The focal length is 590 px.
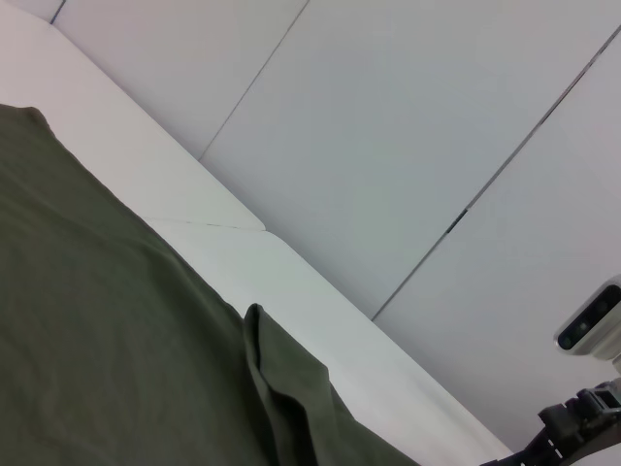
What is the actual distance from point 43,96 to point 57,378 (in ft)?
1.649

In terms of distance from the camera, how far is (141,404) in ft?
1.170

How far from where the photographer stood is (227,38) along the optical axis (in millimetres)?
978

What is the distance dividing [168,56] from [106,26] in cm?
14.4

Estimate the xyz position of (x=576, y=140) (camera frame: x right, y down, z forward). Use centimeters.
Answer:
(35.7, -12.7, 78.2)

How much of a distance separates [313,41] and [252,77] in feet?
0.377

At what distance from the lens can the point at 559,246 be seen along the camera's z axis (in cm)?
78.9

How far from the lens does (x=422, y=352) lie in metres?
0.856

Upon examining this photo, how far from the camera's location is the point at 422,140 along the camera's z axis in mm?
859

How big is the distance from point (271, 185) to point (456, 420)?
45.0cm

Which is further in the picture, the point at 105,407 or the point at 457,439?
the point at 457,439

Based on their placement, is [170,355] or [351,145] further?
[351,145]

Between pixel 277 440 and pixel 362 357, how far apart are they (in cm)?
30.3

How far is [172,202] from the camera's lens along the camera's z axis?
71.2cm

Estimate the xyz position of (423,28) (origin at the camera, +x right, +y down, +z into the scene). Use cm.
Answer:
(17.2, -30.1, 85.9)

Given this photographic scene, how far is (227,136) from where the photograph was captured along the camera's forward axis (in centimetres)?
97.9

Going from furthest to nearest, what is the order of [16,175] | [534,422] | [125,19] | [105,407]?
[125,19], [534,422], [16,175], [105,407]

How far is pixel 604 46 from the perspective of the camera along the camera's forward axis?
2.523 feet

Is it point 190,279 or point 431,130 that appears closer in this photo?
point 190,279

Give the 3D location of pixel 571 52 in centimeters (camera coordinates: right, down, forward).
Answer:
(35.1, -24.2, 78.5)

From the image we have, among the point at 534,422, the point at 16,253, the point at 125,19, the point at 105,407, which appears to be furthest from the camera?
the point at 125,19

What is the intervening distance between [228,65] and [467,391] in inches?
24.74

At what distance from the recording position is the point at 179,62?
101.3cm
